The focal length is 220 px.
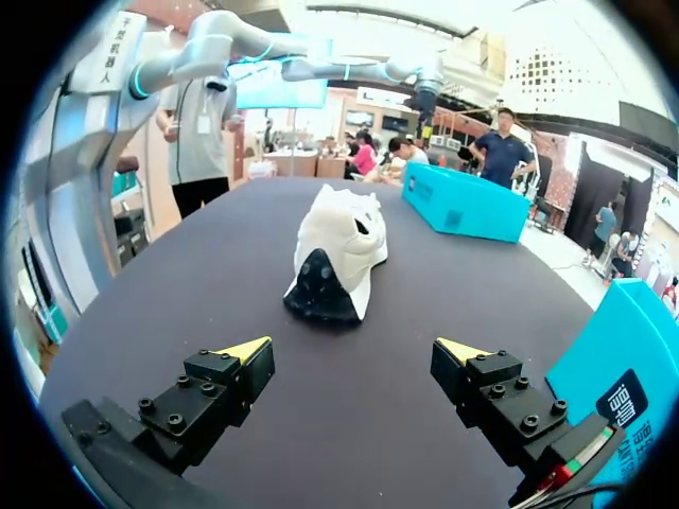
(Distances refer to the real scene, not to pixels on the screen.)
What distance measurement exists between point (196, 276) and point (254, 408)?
0.732 feet

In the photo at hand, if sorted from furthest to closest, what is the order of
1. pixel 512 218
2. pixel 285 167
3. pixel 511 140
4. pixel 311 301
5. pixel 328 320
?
pixel 285 167 > pixel 511 140 > pixel 512 218 > pixel 328 320 > pixel 311 301

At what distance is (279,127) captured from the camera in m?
4.090

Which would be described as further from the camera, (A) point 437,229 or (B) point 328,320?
(A) point 437,229

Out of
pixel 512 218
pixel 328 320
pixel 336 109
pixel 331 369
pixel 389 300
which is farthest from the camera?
pixel 336 109

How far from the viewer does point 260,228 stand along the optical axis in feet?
1.415

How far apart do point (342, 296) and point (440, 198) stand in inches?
15.90

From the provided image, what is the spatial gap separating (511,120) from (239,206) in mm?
2265

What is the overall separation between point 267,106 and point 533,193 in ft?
17.292

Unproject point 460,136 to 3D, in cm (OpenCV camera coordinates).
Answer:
(311.0, -363.7, 524.6)

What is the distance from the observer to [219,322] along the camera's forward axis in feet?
0.682

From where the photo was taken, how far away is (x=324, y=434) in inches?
5.09

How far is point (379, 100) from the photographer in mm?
5226

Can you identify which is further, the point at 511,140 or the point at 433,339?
the point at 511,140

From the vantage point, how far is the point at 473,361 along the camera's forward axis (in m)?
0.071

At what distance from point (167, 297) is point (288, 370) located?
20.3 cm

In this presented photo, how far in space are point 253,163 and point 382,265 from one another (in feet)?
7.845

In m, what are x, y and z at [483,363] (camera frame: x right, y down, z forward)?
(0.048, 0.038, 0.067)

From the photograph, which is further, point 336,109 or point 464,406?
point 336,109

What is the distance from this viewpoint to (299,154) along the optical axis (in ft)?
8.638

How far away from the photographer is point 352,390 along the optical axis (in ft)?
0.549

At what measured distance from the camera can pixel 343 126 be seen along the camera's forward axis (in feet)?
18.036

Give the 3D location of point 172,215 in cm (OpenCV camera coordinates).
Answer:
(-259.1, -64.4, 236.1)
